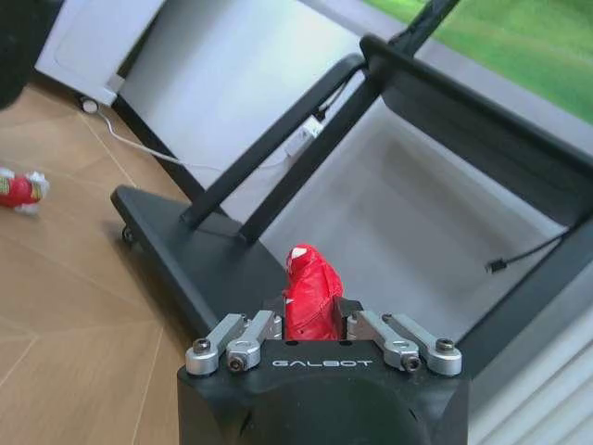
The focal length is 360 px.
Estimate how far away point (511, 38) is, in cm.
83.3
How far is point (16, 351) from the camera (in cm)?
38.1
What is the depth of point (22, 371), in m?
0.369
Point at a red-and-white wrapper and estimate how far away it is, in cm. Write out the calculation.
Position in the image: (20, 190)
Opposite edges: (20, 211), (25, 175)
Apparent size = √((25 − 20)² + (211 − 175)²) = 36 px
True size ≈ 5.8 cm
Depth = focal length × true size ÷ apparent size = 360 × 5.8 ÷ 36 = 58.0 cm
